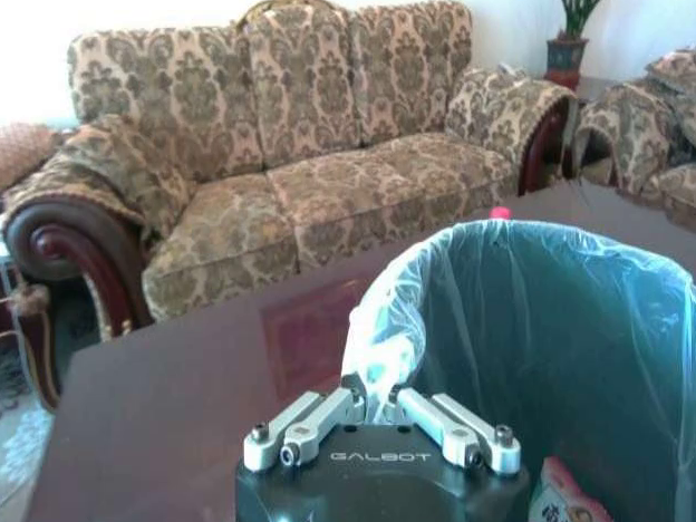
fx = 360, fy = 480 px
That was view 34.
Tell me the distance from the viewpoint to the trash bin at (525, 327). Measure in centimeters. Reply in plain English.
The trash bin at (525, 327) is at a depth of 30.6 cm.
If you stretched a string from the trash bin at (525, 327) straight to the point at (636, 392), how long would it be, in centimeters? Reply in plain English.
The trash bin at (525, 327) and the point at (636, 392) are 8.1 cm apart.
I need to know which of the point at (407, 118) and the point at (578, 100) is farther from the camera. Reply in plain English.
In this photo, of the point at (407, 118) and the point at (578, 100), the more distant one is the point at (407, 118).
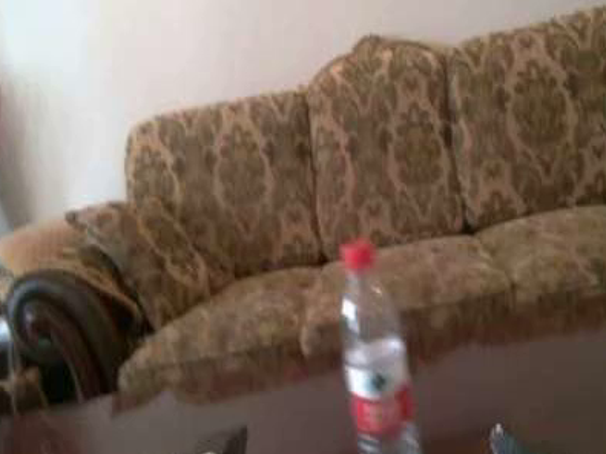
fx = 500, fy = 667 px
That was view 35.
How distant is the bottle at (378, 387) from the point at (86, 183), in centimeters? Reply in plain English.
Taking depth into account, the point at (86, 183) and the bottle at (378, 387) are 219.9 cm apart.
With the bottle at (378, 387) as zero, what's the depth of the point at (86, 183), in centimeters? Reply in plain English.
The additional distance from the camera to the point at (86, 183), beyond the bottle at (378, 387), is 189.9 cm.
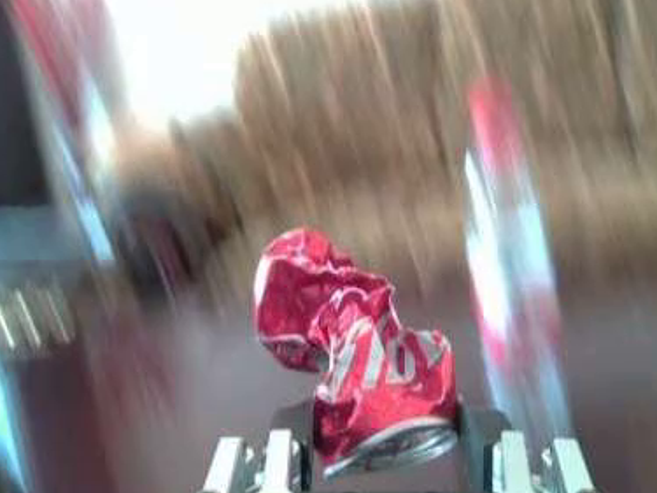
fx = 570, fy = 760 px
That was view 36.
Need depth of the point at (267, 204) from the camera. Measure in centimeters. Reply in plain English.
From the viewpoint of this photo, the point at (267, 204) is 146.9 cm away.
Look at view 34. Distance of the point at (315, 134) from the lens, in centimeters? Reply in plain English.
The point at (315, 134) lies at roughly 188.5 cm from the camera.
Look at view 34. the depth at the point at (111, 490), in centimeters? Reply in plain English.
Judging by eye, the point at (111, 490) is 57.6 cm from the camera.
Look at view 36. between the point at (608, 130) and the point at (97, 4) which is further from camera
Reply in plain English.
Given the point at (608, 130) and the point at (97, 4), the farther one from the lens is the point at (97, 4).
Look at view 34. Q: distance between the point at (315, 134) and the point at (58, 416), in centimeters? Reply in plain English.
From the point at (315, 134) to the point at (58, 416) it is 145.1 cm.
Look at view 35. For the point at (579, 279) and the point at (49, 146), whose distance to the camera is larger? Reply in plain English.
Checking the point at (579, 279) against the point at (49, 146), the farther from the camera turns out to be the point at (49, 146).
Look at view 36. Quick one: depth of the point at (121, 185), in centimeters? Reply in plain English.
The point at (121, 185) appears at a camera distance of 140.3 cm.
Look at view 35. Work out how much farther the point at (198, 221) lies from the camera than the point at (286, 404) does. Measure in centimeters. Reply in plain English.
The point at (198, 221) is farther from the camera than the point at (286, 404) by 118.2 cm.
